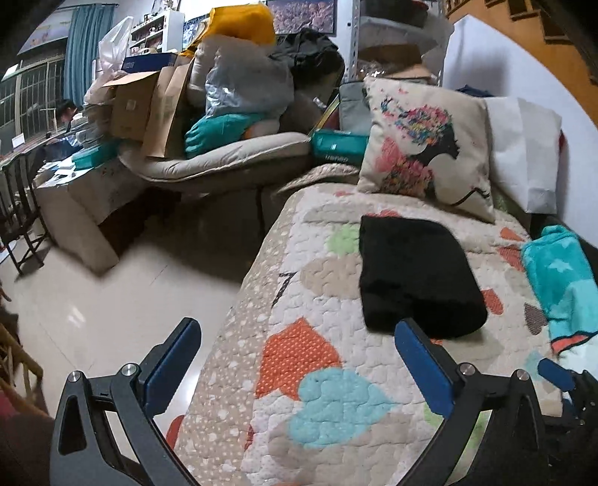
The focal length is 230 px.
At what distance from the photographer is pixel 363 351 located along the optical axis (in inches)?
8.72

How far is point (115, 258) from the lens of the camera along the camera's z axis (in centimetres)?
80.0

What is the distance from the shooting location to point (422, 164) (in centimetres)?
43.9

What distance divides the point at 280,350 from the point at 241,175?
0.46m

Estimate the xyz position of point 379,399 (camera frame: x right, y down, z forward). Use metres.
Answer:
(0.078, 0.142, 0.177)

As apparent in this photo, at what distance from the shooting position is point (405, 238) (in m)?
0.29

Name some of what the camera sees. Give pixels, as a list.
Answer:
- shiny tiled floor (93, 299)

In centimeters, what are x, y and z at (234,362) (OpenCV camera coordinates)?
(-7.2, 12.4, 23.0)

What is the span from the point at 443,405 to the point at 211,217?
1.19 m

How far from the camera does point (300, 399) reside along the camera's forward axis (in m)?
0.18

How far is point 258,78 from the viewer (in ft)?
2.03

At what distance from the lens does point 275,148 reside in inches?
20.55

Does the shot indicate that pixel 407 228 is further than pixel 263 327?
Yes

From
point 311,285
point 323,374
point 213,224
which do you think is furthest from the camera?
point 213,224

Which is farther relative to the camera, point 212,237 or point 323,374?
point 212,237

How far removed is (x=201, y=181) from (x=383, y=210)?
472 mm

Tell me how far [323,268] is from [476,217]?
443 millimetres

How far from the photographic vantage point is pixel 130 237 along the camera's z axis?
906 mm
